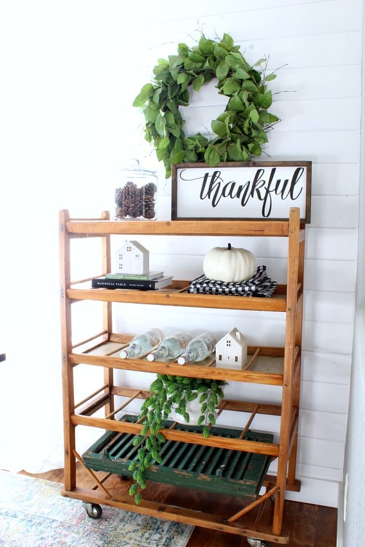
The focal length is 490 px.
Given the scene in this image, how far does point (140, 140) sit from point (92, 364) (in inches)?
41.0

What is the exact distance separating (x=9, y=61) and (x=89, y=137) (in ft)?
1.76

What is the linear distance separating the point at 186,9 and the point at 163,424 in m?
1.85

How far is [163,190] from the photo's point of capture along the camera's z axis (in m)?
2.24

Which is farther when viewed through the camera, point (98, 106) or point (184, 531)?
point (98, 106)

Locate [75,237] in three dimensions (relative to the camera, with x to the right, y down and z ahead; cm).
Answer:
(-44, -15, 198)

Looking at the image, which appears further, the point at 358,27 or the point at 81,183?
the point at 81,183

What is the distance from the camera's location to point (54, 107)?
2343 mm

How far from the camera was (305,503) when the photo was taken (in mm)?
2150

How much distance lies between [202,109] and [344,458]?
1.64 meters

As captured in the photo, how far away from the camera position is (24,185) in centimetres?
237

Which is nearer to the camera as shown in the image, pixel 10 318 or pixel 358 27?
pixel 358 27

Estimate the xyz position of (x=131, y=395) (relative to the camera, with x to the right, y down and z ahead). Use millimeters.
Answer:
(-246, 589, 2331)

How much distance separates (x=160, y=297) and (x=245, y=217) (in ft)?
1.61

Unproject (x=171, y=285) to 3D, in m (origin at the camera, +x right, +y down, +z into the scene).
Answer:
(-0.05, 0.05, 2.15)

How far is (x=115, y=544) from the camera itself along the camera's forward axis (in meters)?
1.85

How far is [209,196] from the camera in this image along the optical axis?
2.01 m

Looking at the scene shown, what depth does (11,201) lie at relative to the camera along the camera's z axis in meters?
2.38

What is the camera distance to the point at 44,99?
234 cm

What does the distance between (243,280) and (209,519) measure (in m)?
0.91

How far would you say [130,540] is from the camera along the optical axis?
1875 millimetres
